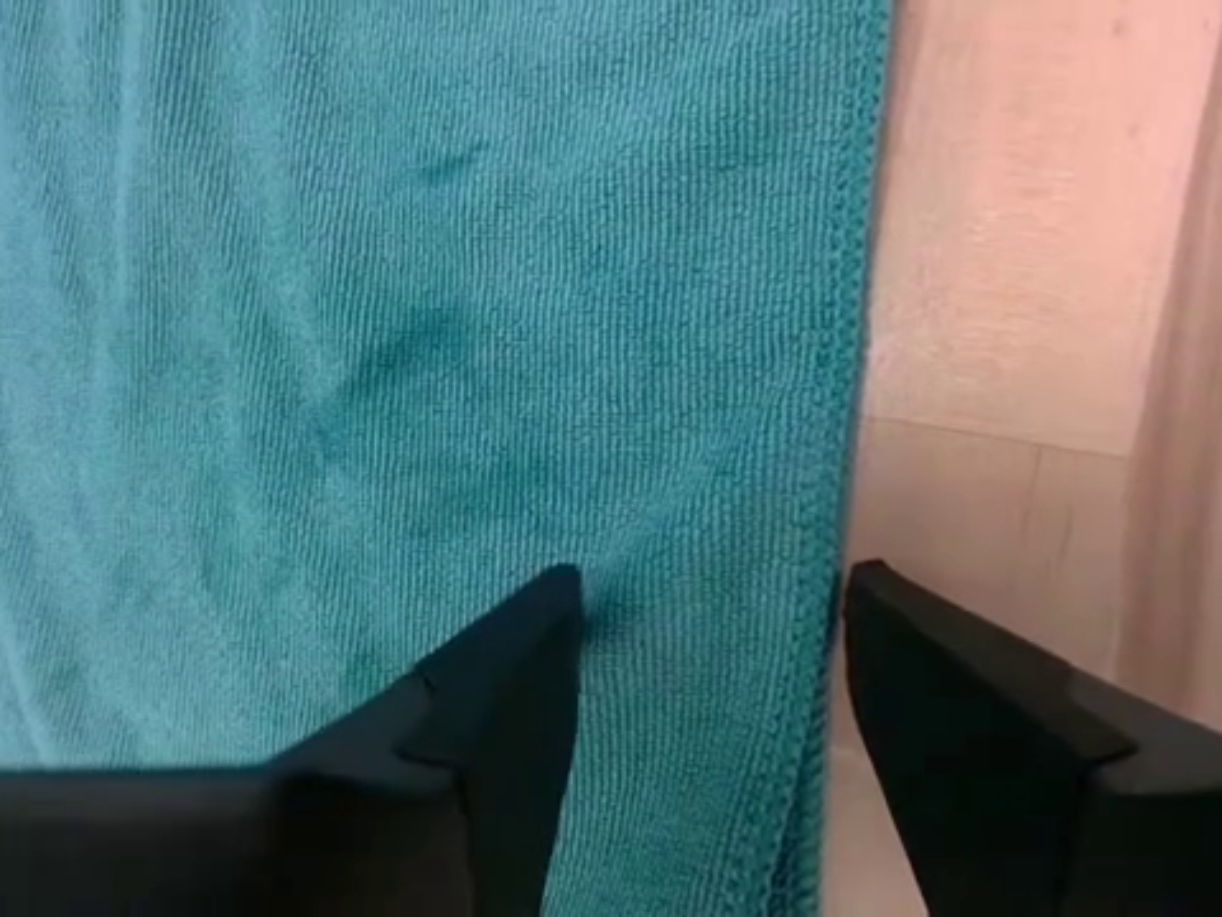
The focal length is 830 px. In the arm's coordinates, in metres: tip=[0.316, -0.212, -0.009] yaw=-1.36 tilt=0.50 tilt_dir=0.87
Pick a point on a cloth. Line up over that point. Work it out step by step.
Cloth: at (342, 294)
Going straight down, the gripper lands at: (731, 605)
Error right in the picture ≈ -0.064 m
Error up in the picture ≈ 0.049 m
Picture right, in the arm's axes = (cos(yaw), sin(yaw)) = (cos(-1.36), sin(-1.36)) = (0.209, -0.978)
Picture up, in the arm's axes = (-sin(yaw), cos(yaw)) = (0.978, 0.209)
Move = error right * picture right + error up * picture up = -0.064 * (0.209, -0.978) + 0.049 * (0.978, 0.209) = (0.035, 0.073) m
Target = tip + move = (0.316, -0.212) + (0.035, 0.073) = (0.351, -0.139) m
Length of the move = sqrt(0.035^2 + 0.073^2) = 0.081 m
Already lined up (within 0.02 m)? 0.081 >= 0.02, so no
